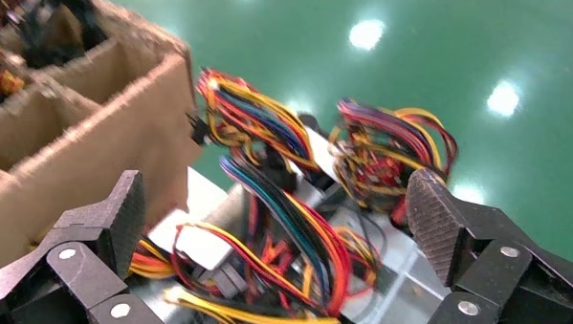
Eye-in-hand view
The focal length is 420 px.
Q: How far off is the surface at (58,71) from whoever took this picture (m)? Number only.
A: 0.376
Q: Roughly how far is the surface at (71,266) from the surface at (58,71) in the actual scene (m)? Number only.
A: 0.349
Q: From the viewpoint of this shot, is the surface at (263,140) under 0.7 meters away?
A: yes
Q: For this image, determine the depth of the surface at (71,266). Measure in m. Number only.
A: 0.091
